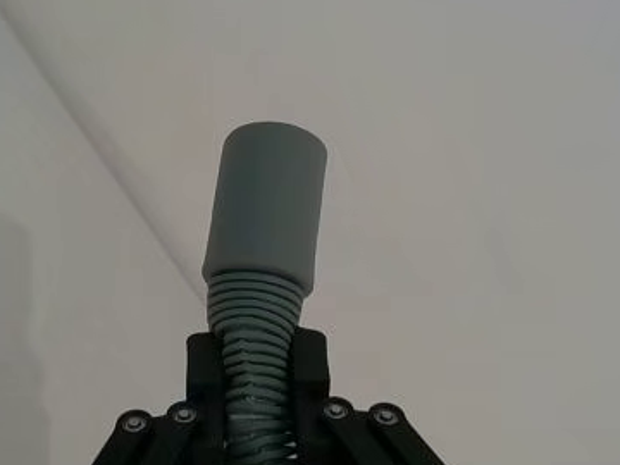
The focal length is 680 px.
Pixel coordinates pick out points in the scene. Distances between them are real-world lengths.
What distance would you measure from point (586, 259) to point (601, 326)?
4.4 cm

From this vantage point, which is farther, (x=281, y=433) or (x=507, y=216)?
(x=507, y=216)

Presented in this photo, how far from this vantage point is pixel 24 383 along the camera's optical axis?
0.263m

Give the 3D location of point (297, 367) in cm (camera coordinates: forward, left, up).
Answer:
(15.4, 0.3, -3.1)

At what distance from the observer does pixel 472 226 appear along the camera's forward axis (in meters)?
0.426

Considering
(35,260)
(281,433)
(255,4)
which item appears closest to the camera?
(281,433)

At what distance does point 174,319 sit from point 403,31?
8.30 inches

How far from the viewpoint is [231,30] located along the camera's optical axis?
1.392 ft

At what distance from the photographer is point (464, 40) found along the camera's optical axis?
1.309 feet

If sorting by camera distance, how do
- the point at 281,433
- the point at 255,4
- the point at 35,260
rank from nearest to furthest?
1. the point at 281,433
2. the point at 35,260
3. the point at 255,4

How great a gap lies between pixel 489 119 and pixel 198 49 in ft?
0.599

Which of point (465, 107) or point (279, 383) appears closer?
point (279, 383)

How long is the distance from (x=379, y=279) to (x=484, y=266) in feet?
0.213

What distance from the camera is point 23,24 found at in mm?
443

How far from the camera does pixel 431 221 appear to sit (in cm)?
43.0

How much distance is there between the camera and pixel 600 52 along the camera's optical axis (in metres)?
0.392

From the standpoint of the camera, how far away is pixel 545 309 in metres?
0.432

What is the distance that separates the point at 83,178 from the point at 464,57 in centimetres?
22.6

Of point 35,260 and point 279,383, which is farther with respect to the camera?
point 35,260

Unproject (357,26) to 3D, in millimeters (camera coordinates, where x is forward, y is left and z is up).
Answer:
(407, -26, 120)

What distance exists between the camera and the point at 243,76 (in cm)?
43.0

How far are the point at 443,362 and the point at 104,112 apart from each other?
28.2 centimetres

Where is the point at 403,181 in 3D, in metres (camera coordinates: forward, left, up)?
(0.426, -0.056, 0.031)
